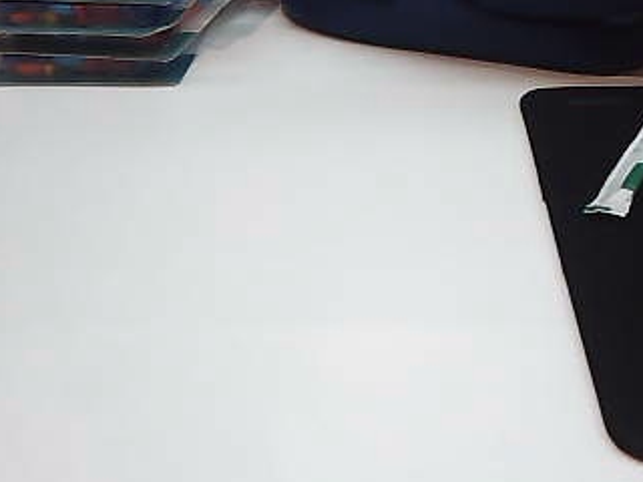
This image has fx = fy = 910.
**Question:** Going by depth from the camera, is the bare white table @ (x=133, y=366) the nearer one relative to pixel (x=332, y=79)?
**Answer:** yes

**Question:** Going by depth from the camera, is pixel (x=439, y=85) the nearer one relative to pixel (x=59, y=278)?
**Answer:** no

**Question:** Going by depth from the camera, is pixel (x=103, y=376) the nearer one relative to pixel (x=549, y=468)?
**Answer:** no

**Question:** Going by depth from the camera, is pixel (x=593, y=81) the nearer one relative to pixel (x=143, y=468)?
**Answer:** no

